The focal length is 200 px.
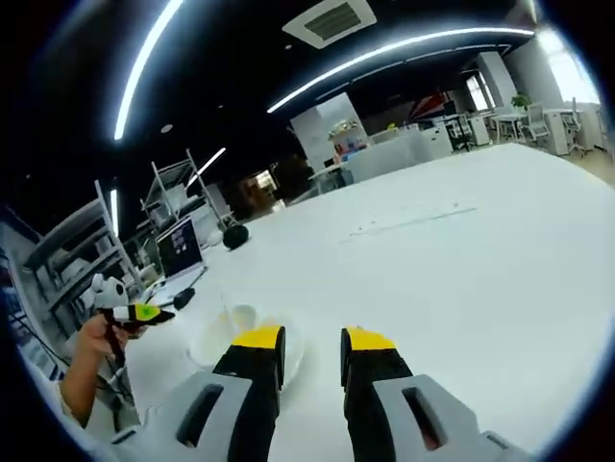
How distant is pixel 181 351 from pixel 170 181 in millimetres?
3003

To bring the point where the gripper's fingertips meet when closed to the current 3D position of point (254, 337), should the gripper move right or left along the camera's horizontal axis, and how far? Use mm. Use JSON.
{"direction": "left", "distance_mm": 38}

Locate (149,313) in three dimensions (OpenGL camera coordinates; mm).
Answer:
(-257, -128, -224)

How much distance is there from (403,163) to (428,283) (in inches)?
34.56

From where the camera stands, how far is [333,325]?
0.235 metres

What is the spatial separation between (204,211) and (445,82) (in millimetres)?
5988

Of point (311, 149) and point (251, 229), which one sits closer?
point (251, 229)

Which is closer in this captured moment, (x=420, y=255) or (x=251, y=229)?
(x=420, y=255)

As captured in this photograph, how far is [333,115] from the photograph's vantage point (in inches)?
141.61

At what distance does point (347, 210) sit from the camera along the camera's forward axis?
65.6 centimetres

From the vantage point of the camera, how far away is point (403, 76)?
11.952 ft

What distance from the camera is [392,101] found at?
4110 millimetres

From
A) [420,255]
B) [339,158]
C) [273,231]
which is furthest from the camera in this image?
[339,158]

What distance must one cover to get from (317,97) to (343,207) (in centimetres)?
482.1

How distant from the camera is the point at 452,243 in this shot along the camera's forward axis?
26.1 cm

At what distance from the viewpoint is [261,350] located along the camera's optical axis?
7.5 centimetres

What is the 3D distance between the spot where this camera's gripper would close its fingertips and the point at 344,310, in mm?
138

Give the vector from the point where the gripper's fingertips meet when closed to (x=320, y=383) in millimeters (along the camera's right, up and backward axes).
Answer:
(-3, -97, -35)

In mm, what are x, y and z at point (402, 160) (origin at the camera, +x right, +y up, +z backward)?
(461, 368, -923)

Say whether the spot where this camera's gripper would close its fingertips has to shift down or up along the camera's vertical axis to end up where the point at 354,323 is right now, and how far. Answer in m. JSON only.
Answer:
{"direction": "down", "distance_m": 0.055}

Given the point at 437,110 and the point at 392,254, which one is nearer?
the point at 392,254

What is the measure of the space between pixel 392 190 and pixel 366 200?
10.0cm

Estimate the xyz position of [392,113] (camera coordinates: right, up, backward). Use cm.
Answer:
(205.0, 303.4, -425.0)

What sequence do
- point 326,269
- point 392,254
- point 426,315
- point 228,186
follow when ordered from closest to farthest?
point 426,315
point 392,254
point 326,269
point 228,186

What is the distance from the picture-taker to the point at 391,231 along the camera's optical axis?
0.391 m

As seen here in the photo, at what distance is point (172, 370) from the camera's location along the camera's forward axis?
24.2cm

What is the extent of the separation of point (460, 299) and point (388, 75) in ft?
18.814
